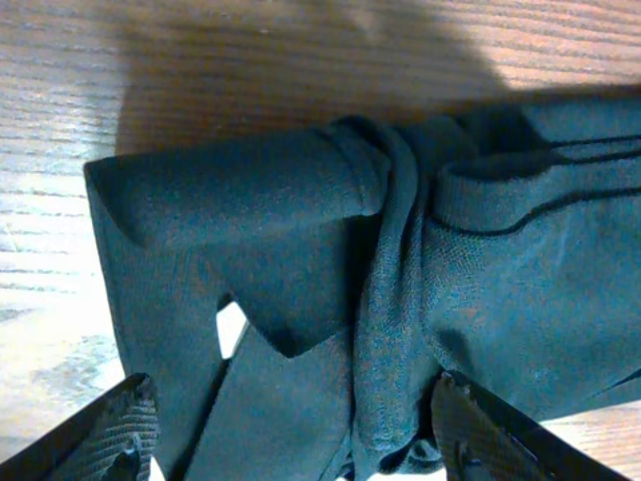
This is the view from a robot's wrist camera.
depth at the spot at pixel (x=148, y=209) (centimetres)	10.6
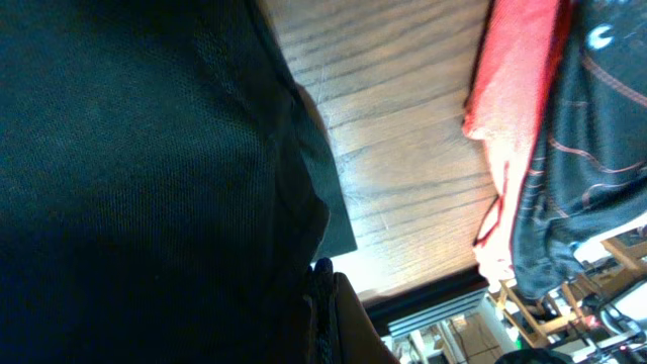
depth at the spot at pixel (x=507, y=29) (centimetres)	11.6
